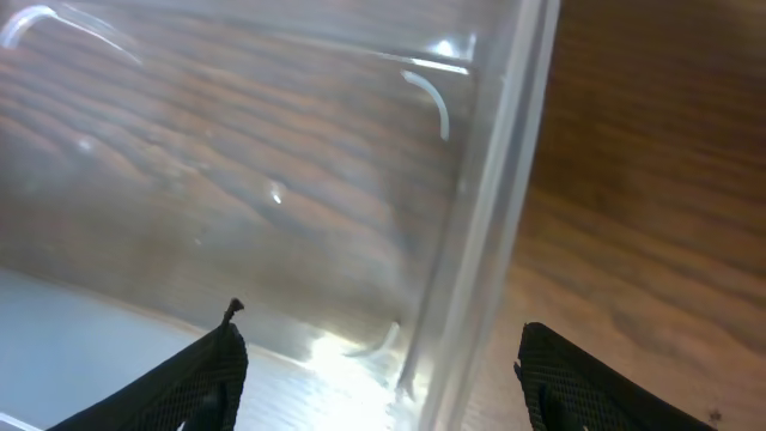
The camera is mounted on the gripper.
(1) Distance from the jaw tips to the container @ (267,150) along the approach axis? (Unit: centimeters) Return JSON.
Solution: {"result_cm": 12.4}
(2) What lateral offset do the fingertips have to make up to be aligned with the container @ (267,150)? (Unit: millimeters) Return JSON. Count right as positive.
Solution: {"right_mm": -59}
